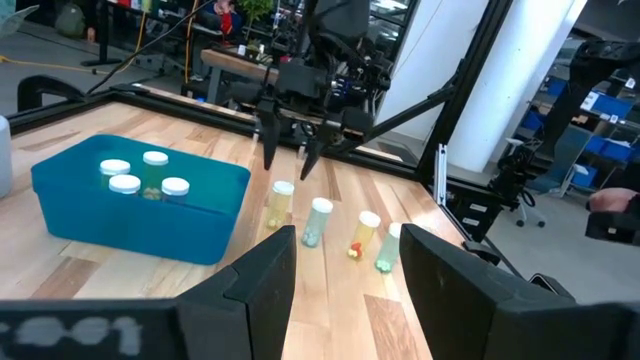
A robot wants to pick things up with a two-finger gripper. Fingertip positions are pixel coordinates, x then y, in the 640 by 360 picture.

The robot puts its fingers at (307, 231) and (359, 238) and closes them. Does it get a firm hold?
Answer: No

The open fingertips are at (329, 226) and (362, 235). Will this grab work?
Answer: No

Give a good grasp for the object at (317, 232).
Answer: [[299, 217], [332, 229]]

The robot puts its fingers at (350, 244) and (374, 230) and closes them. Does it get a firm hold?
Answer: Yes

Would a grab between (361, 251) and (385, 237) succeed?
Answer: No

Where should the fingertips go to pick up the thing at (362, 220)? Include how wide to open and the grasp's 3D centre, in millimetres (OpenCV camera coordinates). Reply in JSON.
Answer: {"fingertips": [[351, 228], [375, 244]], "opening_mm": 41, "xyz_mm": [54, 70, 426]}

